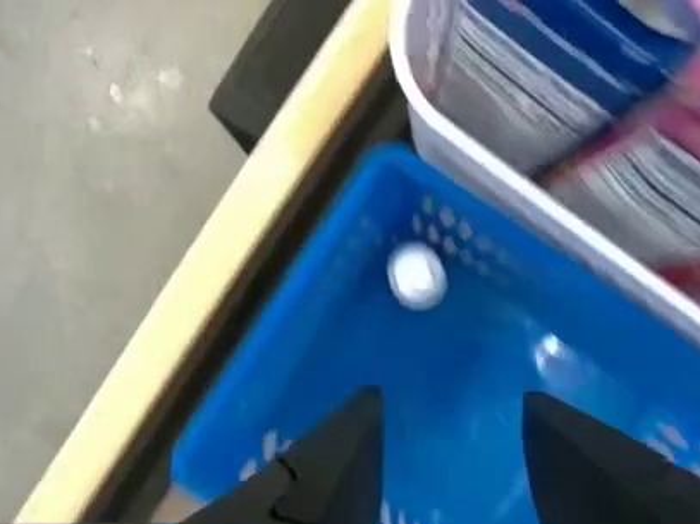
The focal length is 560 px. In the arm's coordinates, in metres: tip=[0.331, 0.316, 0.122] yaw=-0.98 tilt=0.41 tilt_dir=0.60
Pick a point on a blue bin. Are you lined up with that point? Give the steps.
Blue bin: at (442, 404)
Where the gripper would land: (434, 381)
Error right in the picture ≈ 0.003 m
Error up in the picture ≈ -0.009 m
Picture right, in the arm's axes = (cos(yaw), sin(yaw)) = (cos(-0.98), sin(-0.98)) = (0.557, -0.830)
Picture up, in the arm's axes = (-sin(yaw), cos(yaw)) = (0.830, 0.557)
Move = error right × picture right + error up × picture up = 0.003 × (0.557, -0.830) + (-0.009) × (0.830, 0.557) = (-0.006, -0.008) m
Target = tip + move = (0.331, 0.316) + (-0.006, -0.008) = (0.325, 0.308) m
Length of the move = √((-0.006)² + (-0.008)²) = 0.010 m
Lined up (within 0.02 m)? 0.010 < 0.02, so yes
